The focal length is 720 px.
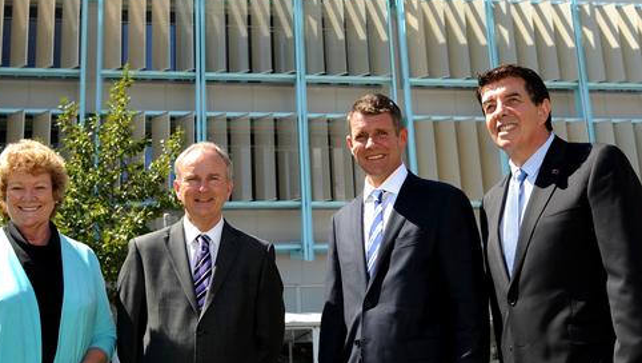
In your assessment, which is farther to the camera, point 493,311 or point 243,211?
point 243,211

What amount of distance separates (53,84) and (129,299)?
59.7ft

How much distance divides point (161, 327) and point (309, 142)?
57.3ft

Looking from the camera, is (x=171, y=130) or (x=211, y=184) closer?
(x=211, y=184)

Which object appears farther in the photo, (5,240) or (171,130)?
(171,130)

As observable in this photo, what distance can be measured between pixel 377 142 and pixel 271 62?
58.6 ft

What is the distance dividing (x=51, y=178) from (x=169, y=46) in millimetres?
18045

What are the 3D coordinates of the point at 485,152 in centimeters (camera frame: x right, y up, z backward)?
(491, 85, -2160)

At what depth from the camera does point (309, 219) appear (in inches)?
789

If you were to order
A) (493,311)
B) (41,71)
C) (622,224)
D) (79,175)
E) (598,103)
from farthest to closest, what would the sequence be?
(598,103) → (41,71) → (79,175) → (493,311) → (622,224)

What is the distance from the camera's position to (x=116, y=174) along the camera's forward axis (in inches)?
539

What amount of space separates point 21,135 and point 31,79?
1.96 meters

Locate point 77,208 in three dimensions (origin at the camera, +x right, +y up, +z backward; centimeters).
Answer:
(-443, -50, -1316)

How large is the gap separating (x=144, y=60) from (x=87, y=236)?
8.87 metres

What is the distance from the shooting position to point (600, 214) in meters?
2.89

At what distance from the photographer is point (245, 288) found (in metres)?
3.65

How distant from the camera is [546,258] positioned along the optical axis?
2971 millimetres

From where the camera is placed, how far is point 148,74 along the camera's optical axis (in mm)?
20447

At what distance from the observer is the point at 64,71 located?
1995 centimetres

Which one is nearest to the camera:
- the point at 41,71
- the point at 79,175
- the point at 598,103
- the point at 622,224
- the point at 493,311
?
the point at 622,224

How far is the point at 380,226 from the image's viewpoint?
11.8ft

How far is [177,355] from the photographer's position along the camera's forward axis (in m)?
3.44

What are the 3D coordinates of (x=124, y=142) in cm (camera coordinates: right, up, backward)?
(-381, 76, -1402)
